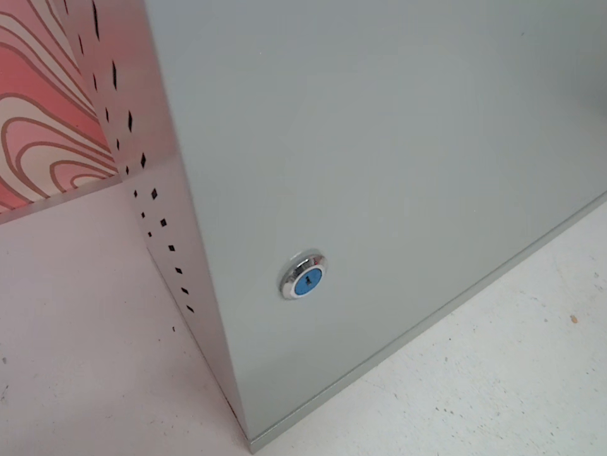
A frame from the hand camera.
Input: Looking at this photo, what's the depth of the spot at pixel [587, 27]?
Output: The camera is 21.7 centimetres from the spot at pixel [587, 27].
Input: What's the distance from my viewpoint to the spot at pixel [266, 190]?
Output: Its depth is about 15.3 centimetres.
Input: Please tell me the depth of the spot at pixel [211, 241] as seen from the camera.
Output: Around 15.1 centimetres.
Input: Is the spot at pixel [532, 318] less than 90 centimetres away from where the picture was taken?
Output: yes
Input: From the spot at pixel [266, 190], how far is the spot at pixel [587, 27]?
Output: Roughly 18.6 centimetres.
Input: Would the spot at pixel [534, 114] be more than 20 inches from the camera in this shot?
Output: no
